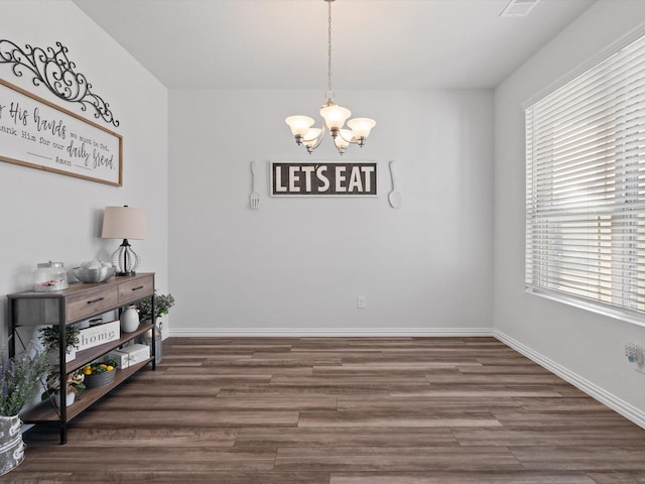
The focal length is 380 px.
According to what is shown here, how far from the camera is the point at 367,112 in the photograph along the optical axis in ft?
13.4

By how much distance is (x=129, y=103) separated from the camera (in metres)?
3.34

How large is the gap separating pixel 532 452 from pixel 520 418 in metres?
0.36

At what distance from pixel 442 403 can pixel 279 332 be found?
2047 millimetres

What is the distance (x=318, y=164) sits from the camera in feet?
13.4

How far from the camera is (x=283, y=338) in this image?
405 cm

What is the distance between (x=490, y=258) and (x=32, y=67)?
4.14 metres

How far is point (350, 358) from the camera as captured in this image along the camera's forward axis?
340 centimetres

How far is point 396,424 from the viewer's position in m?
2.23

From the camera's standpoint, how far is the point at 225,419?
90.1 inches

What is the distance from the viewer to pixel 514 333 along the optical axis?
3.70 meters

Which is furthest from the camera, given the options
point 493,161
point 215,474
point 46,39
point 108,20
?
point 493,161

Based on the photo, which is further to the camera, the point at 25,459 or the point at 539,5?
the point at 539,5

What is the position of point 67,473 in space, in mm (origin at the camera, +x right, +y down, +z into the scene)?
(-1189, 1076, 1780)

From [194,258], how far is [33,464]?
7.95ft

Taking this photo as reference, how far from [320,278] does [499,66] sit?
105 inches

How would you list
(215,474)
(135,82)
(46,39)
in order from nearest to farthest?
(215,474) < (46,39) < (135,82)

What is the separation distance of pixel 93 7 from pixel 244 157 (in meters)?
1.78

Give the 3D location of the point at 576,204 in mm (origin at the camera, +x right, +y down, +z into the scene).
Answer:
(1867, -277, 2807)

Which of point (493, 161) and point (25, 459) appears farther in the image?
point (493, 161)

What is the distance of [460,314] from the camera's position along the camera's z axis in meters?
4.12

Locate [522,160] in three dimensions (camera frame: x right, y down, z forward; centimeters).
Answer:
(185, -75, 353)

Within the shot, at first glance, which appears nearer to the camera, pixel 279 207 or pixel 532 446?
pixel 532 446
